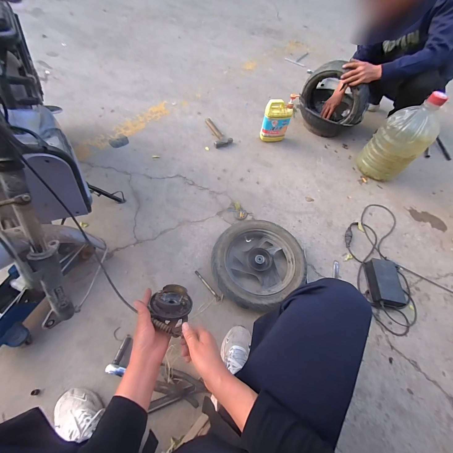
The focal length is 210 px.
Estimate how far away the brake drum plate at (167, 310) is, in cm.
50.8
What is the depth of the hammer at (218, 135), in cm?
126.9
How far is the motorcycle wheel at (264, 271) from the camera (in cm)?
83.2
